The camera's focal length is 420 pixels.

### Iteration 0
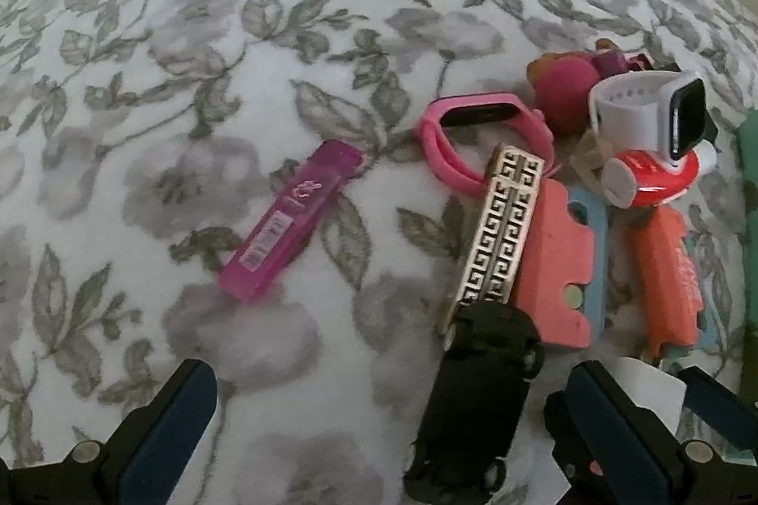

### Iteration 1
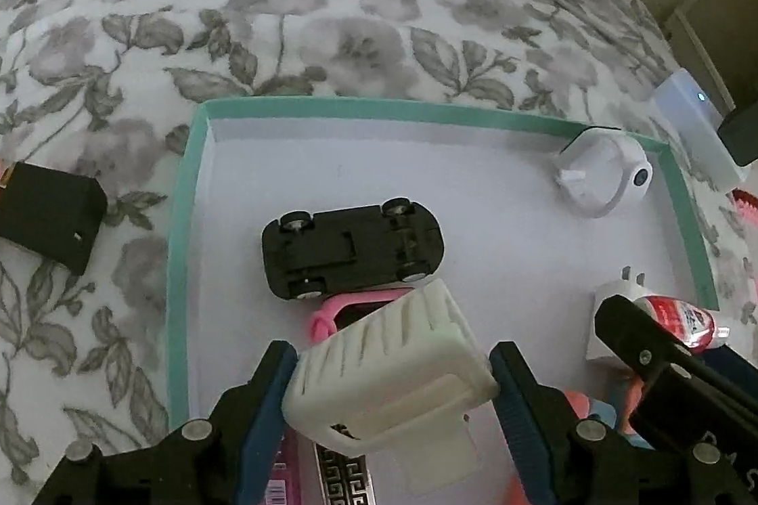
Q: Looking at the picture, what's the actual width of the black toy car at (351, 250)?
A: 3.4 centimetres
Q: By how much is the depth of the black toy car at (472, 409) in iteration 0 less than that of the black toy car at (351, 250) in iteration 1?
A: 3.7 centimetres
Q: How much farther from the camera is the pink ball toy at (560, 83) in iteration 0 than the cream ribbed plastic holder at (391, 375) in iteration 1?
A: 8.1 centimetres
